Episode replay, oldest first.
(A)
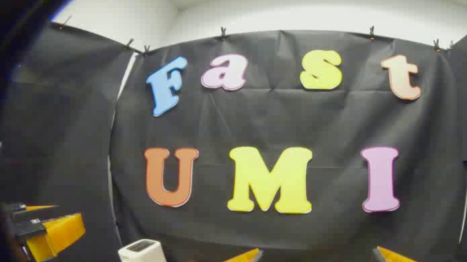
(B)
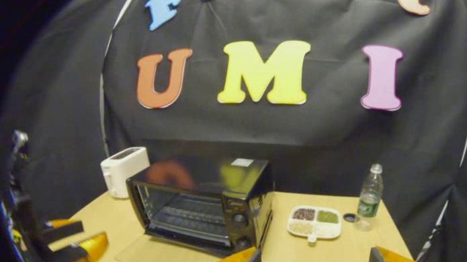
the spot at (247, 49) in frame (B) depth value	0.817 m
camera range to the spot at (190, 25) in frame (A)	1.261 m
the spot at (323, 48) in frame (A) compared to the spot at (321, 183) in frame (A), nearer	The spot at (321, 183) in frame (A)
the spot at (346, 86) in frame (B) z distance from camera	0.689 m
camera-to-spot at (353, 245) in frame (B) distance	0.401 m
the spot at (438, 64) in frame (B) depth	0.520 m
